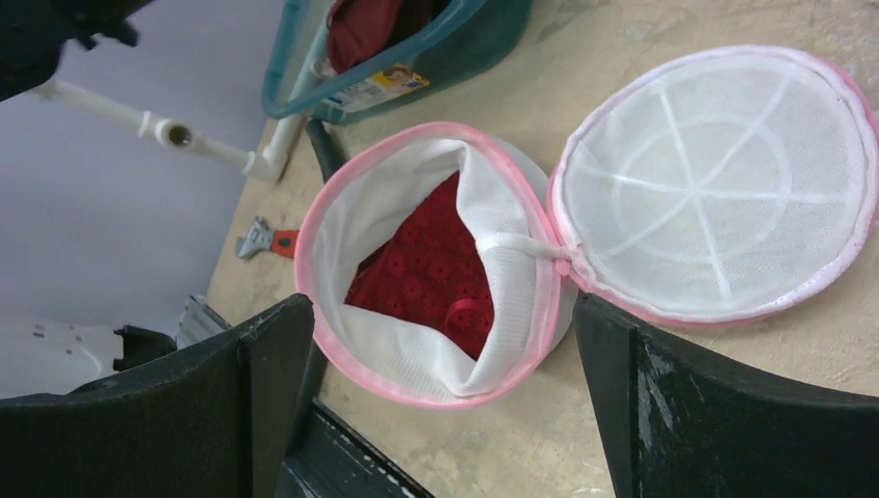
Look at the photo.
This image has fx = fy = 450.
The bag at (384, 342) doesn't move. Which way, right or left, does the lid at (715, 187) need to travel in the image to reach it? left
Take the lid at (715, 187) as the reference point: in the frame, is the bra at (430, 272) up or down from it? down
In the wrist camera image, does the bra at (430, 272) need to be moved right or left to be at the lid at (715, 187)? right
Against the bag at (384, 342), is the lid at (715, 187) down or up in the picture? up
